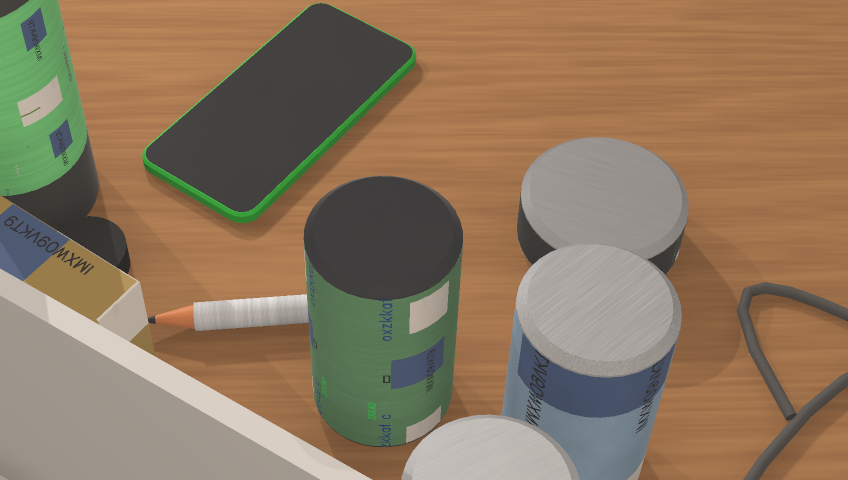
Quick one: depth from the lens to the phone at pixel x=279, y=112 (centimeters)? Approx. 78.5 cm.
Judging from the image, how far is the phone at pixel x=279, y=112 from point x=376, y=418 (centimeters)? Approx. 21.8 cm.
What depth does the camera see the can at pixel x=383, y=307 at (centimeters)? Approx. 57.3 cm.
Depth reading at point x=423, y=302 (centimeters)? Approx. 57.8 cm.
